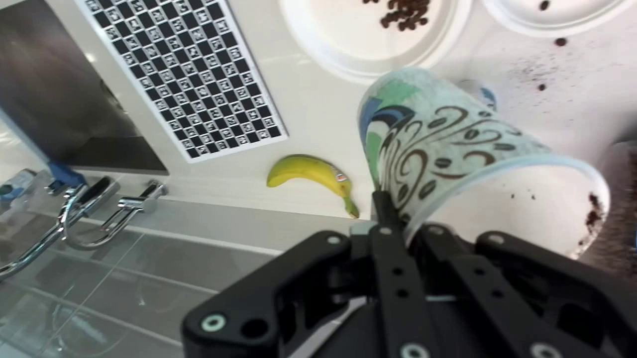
Prompt: Looking at this photo, what's the depth of the spot at pixel (200, 256), in meters?
Response: 0.794

Prompt: How far does the banana at (308, 171) sit from the spot at pixel (499, 317), in meters?
Response: 0.541

Prompt: Is the spot at pixel (499, 317) farther from the camera than the banana at (308, 171), or is it the other way around?
Response: banana at (308, 171)

Prompt: The spot at pixel (436, 168) closer than the spot at pixel (29, 147)?
Response: yes

Prompt: I want the one farther from the camera, the spot at pixel (156, 200) or the spot at pixel (616, 242).
Response: spot at pixel (156, 200)

Prompt: distance camera the spot at pixel (107, 229)
I need it in meters.
Response: 0.900

Prompt: Can you measure the spot at pixel (29, 147) to the spot at pixel (616, 242), in meters?
Response: 1.436

